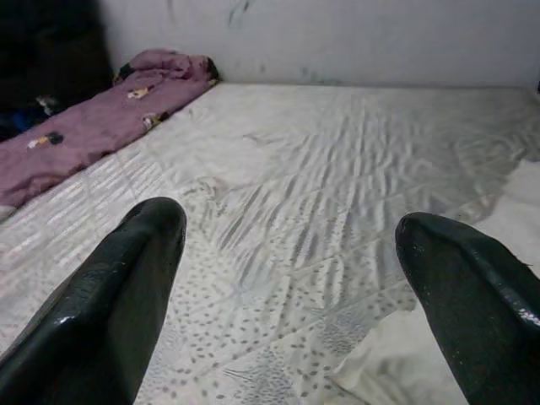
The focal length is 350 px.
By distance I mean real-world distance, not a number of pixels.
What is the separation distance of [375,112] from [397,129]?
158mm

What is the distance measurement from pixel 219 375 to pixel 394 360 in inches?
8.72

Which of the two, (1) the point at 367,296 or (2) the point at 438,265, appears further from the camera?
(1) the point at 367,296

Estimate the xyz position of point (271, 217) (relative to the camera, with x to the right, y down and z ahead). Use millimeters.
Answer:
(0, 31, 718)

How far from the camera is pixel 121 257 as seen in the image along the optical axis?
0.219 feet

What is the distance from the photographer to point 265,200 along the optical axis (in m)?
0.77

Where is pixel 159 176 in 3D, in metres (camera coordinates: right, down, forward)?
(-0.295, -0.067, 0.903)

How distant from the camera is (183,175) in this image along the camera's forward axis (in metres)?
0.90

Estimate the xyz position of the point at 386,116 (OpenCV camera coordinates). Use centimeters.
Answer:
(37.7, -28.2, 112.7)

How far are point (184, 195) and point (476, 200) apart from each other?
25.59 inches

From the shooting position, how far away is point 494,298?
63 millimetres

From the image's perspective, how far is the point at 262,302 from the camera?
539 mm

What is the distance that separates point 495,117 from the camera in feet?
3.49

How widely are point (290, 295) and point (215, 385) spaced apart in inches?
6.76

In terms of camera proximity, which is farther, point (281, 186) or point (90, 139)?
point (90, 139)

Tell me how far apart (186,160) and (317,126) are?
0.43m

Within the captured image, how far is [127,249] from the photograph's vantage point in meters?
0.07

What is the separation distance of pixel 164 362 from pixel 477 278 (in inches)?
19.17

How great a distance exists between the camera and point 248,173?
877 mm

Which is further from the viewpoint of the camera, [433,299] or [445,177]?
[445,177]

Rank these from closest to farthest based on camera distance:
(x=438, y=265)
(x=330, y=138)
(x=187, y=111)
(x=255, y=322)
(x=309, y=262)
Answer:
(x=438, y=265)
(x=255, y=322)
(x=309, y=262)
(x=330, y=138)
(x=187, y=111)

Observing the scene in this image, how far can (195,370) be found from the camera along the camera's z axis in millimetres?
455

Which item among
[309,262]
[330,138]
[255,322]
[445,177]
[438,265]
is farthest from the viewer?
[330,138]
